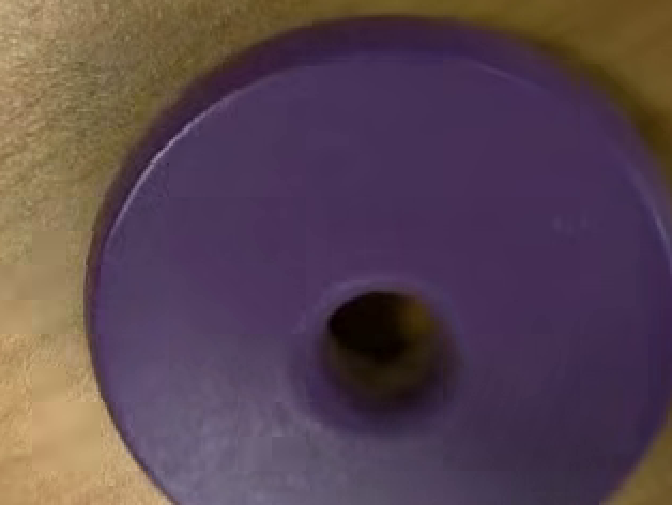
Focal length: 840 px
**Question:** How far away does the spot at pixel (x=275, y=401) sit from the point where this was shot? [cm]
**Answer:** around 10.5 centimetres

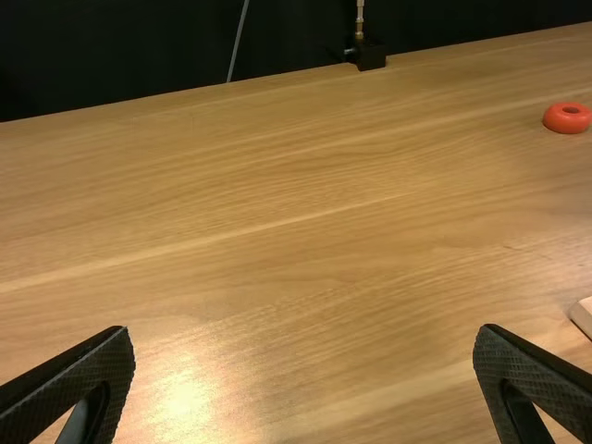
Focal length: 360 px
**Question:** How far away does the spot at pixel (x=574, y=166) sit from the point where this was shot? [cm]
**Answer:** around 34.6 centimetres

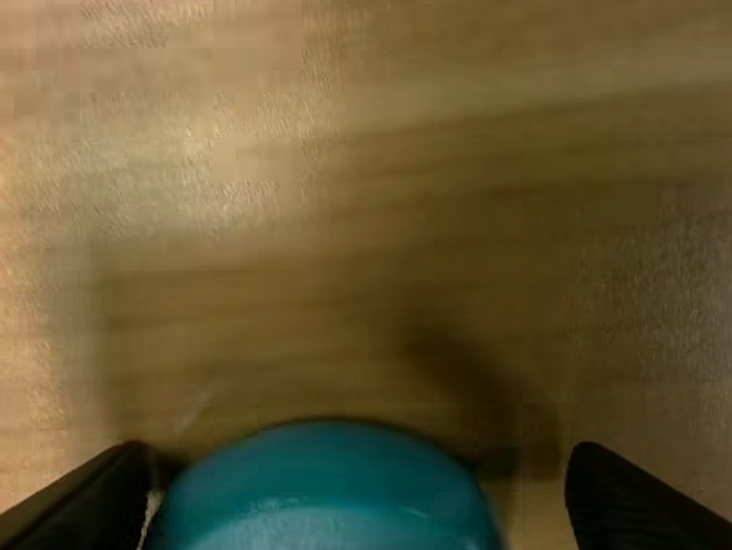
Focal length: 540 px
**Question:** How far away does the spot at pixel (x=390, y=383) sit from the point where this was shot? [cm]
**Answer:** around 9.1 centimetres

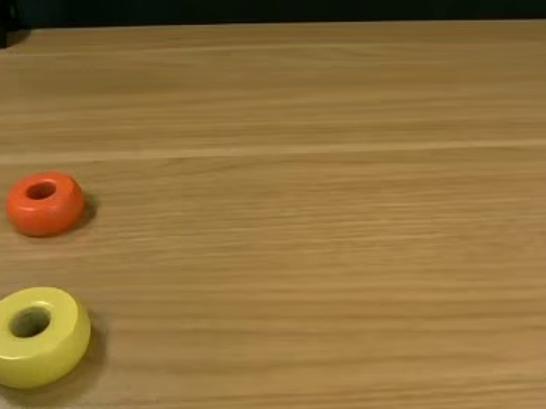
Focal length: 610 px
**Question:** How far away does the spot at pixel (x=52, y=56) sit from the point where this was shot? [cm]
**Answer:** around 53.8 centimetres

